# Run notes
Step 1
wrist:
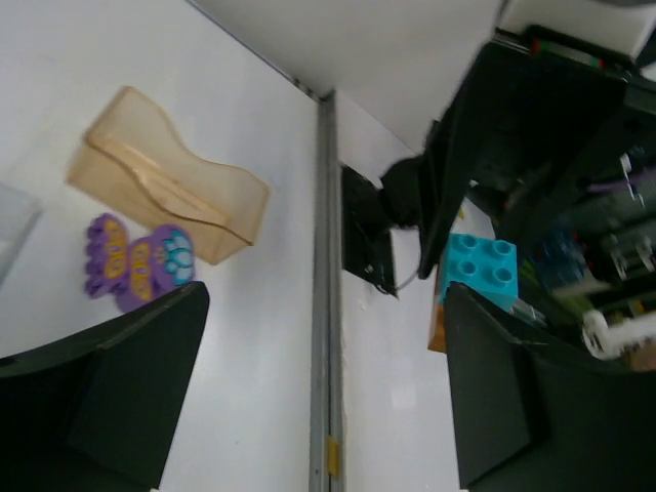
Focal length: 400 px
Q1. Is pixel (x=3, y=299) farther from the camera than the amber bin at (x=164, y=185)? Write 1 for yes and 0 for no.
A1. 0

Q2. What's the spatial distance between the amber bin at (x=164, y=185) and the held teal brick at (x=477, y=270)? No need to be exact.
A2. 33cm.

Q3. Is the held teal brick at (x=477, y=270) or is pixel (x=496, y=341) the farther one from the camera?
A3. The held teal brick at (x=477, y=270).

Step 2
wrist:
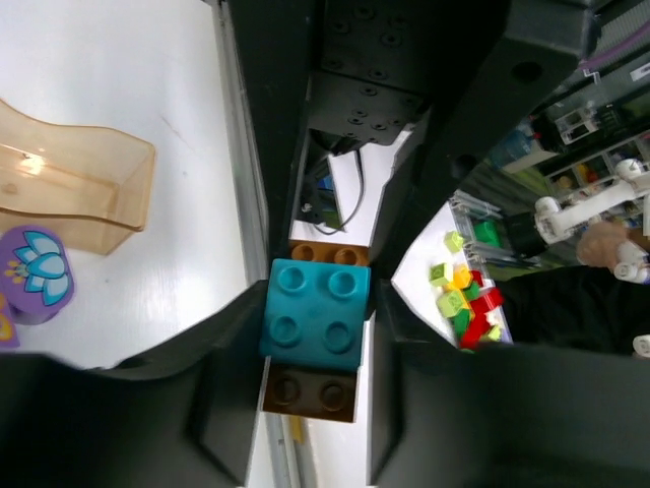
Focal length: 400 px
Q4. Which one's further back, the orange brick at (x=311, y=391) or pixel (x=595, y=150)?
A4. Pixel (x=595, y=150).

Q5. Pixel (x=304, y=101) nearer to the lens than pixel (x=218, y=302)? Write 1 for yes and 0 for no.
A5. 1

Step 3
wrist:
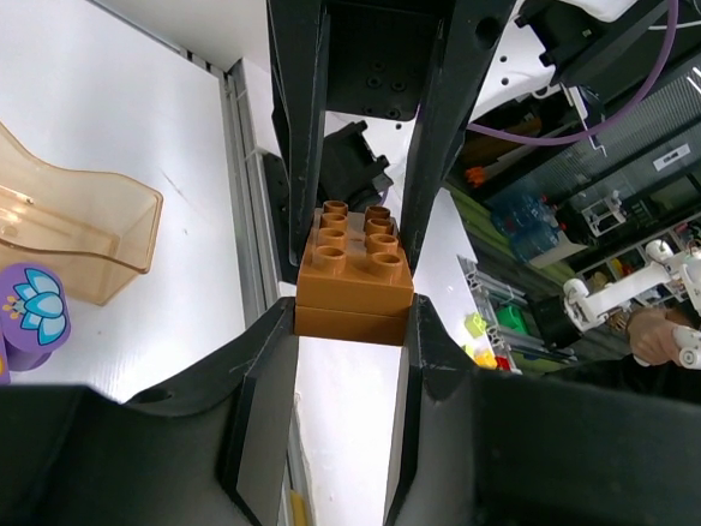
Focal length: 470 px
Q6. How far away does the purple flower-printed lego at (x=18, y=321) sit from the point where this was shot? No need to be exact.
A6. 28cm.

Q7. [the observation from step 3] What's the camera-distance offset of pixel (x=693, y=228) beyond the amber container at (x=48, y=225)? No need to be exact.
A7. 388cm.

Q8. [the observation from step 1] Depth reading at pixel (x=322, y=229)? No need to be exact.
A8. 56cm.

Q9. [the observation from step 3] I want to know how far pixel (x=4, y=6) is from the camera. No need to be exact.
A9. 43cm.

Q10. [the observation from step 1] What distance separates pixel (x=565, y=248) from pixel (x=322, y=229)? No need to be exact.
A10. 391cm.

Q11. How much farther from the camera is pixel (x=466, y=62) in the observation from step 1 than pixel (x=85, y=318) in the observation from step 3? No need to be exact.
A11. 36cm.

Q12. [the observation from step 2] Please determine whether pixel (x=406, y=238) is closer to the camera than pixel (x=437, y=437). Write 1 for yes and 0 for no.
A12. 0

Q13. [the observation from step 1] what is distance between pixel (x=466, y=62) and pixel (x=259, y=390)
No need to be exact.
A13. 65cm.

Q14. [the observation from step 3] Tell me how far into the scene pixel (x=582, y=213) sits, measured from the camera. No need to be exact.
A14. 442cm.

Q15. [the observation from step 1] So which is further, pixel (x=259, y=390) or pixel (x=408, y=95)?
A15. Pixel (x=408, y=95).

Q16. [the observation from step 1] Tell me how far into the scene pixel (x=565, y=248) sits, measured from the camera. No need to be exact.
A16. 377cm.

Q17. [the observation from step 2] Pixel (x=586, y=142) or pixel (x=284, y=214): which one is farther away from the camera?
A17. Pixel (x=586, y=142).

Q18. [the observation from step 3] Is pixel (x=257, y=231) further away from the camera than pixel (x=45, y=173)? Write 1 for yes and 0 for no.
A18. 1

